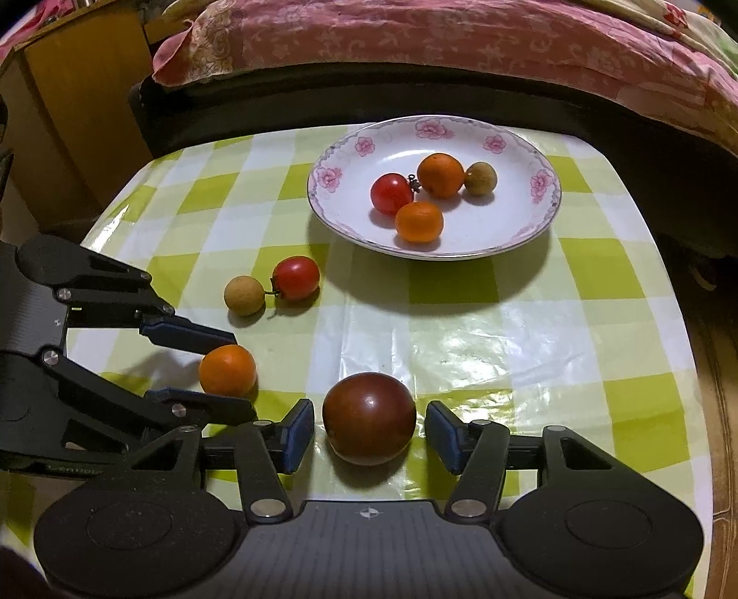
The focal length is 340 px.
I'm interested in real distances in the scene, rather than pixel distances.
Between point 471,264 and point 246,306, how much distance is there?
0.480 ft

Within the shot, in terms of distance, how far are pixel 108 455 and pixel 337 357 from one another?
0.426 feet

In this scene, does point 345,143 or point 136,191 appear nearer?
point 345,143

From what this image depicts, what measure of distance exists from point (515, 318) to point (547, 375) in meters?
0.040

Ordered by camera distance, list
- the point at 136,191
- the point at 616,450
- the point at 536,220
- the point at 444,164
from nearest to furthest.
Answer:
the point at 616,450 → the point at 536,220 → the point at 444,164 → the point at 136,191

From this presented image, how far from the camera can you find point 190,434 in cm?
8.4

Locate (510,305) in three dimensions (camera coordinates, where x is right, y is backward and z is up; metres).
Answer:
(0.083, -0.194, 0.011)

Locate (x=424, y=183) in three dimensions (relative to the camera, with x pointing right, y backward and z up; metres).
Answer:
(0.038, -0.231, 0.103)

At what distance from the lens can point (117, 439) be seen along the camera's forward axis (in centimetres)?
9.8

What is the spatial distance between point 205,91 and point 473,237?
1.257ft

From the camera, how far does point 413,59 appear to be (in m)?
0.263

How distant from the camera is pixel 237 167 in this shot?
0.314 meters

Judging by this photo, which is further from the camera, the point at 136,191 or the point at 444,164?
the point at 136,191

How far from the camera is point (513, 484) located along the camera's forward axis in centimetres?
13.9

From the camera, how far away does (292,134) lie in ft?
1.056

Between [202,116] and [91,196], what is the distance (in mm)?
493

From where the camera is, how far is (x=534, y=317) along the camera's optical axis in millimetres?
187

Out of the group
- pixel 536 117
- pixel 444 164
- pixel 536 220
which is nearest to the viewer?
pixel 536 220

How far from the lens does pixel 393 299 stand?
0.680 ft

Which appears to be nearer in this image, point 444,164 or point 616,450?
point 616,450

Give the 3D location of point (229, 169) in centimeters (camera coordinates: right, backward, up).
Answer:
(-15.1, -31.3, 16.4)

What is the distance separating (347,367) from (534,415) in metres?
0.104

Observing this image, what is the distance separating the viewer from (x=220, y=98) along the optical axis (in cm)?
32.3
